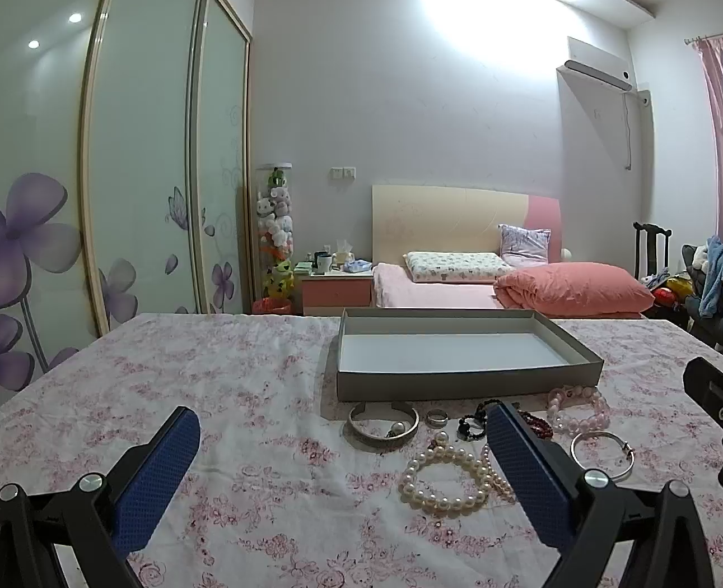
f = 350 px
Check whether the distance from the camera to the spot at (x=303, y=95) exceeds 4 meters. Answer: No
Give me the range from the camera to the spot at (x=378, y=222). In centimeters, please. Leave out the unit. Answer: 233.5
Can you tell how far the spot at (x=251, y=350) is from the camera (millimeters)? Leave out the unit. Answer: 456
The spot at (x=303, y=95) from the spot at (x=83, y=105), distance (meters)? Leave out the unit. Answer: 1.816
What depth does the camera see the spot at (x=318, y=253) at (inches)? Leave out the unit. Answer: 92.4
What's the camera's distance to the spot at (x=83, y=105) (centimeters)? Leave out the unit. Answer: 61.7
